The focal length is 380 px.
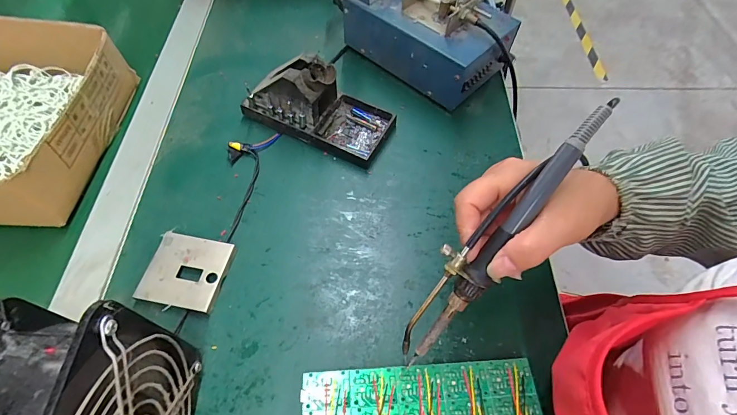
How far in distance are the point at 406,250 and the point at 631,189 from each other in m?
0.18

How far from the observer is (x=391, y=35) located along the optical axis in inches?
17.90

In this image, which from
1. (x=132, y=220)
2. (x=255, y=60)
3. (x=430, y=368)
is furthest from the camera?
(x=255, y=60)

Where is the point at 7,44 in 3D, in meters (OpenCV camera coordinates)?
(-0.426, -0.192, 0.452)

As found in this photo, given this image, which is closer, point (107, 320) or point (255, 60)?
point (107, 320)

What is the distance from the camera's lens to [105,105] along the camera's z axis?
418 millimetres

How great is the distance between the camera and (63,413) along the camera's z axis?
16.4cm

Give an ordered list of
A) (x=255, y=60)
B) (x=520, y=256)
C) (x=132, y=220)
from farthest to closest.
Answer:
1. (x=255, y=60)
2. (x=132, y=220)
3. (x=520, y=256)

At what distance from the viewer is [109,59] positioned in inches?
16.51

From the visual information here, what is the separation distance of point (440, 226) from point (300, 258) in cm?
14.0

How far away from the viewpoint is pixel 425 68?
444 mm

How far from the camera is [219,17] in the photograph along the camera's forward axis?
1.817 ft

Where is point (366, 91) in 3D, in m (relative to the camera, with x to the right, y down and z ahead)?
(-0.003, -0.150, 0.497)

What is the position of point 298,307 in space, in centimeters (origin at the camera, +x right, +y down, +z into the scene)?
(-6.1, 8.6, 33.2)

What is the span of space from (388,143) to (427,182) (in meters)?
0.06

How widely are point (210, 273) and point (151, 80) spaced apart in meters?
0.29

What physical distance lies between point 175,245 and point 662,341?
1.254 ft

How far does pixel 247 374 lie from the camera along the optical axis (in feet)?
1.00

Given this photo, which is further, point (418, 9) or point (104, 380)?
point (418, 9)

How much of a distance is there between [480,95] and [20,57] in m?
0.56

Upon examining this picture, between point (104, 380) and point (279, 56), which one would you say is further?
point (279, 56)

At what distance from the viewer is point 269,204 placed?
0.39 m

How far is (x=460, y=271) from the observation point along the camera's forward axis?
0.25 metres
